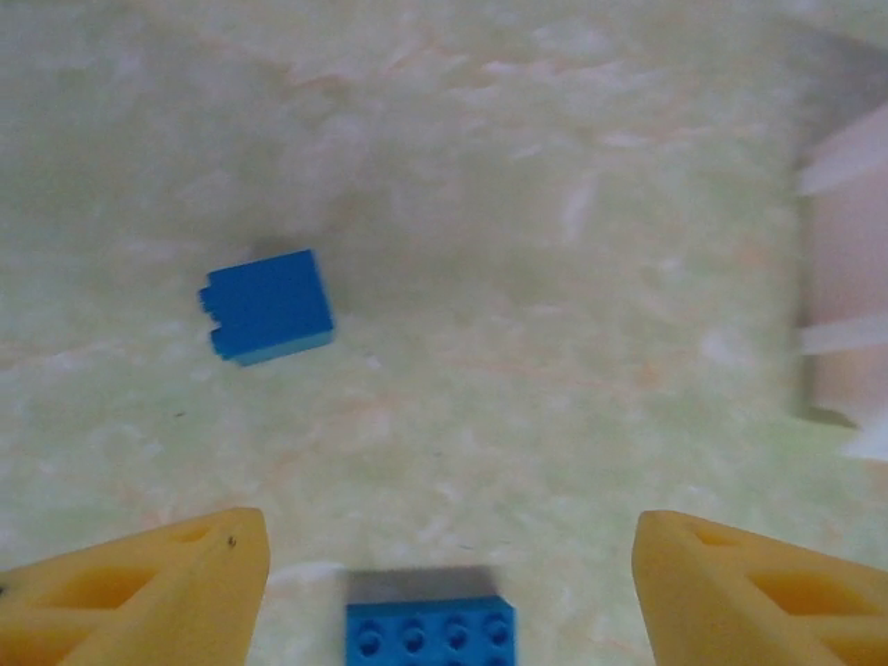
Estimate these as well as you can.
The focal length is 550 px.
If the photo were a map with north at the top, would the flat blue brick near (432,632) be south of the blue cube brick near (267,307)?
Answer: yes
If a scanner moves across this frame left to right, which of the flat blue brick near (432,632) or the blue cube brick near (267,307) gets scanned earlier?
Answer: the blue cube brick
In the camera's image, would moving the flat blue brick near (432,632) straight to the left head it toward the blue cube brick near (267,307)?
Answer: yes
